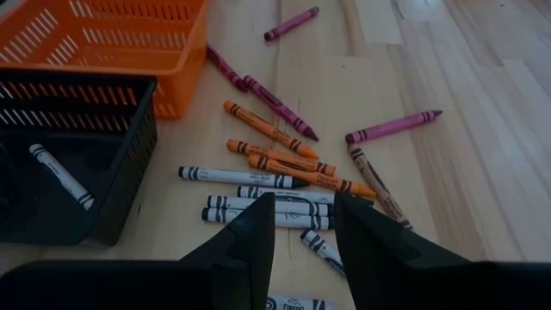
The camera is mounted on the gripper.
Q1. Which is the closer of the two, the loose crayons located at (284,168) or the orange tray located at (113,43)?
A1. the loose crayons

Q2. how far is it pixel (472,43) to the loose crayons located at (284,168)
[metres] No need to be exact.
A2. 0.27 m

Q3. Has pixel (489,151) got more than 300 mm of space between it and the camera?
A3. no

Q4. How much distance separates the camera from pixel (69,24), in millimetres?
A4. 261 mm

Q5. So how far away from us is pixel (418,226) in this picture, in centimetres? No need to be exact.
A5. 18 cm

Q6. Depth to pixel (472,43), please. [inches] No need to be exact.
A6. 12 in

